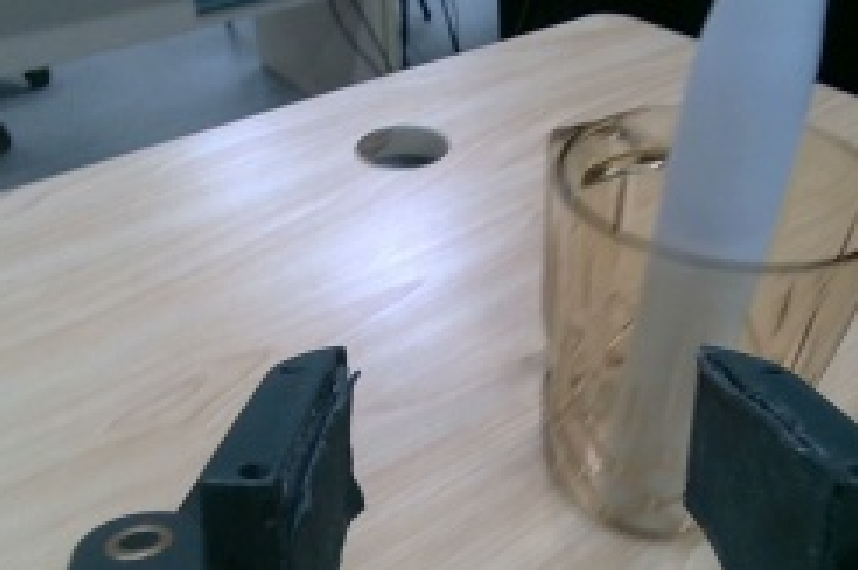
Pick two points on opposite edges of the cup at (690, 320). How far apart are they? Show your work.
Actual size ≈ 7.0 cm
Endpoints: (543, 316), (844, 325)
Size in pixels = √((844 − 543)² + (325 − 316)²) = 301 px
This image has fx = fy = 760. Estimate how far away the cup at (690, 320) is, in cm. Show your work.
Distance = focal length × actual size ÷ size in pixels = 760 × 7.0 ÷ 301 = 17.7 cm
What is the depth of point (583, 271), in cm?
17.5
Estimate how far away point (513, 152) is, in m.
0.39
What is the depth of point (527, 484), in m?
0.23
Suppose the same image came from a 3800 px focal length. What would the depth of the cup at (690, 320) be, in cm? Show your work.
Distance = focal length × actual size ÷ size in pixels = 3800 × 7.0 ÷ 301 = 88.4 cm
